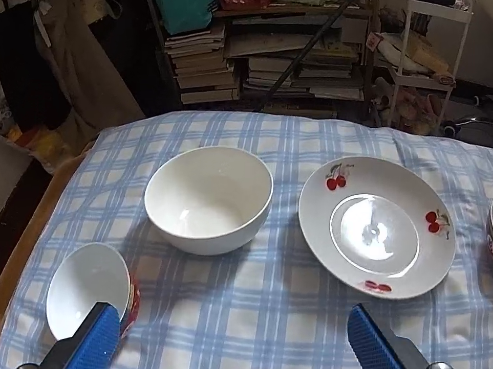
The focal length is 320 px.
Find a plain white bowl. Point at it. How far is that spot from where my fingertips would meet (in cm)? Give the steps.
Where the fingertips would meet: at (233, 302), depth ≈ 13.1 cm
Plain white bowl: at (208, 197), depth ≈ 38.1 cm
Ahead = object depth − fingertip depth = 38.1 − 13.1 = 25.0 cm
Right of the fingertips ≈ -3.1 cm
Down from the fingertips ≈ -6.2 cm
Total distance = √(ahead² + right² + down²) = √(25.0² + (-3.1)² + (-6.2)²) = 25.9 cm
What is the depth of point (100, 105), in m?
0.963
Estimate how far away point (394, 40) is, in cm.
72.2
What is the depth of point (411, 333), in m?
0.262
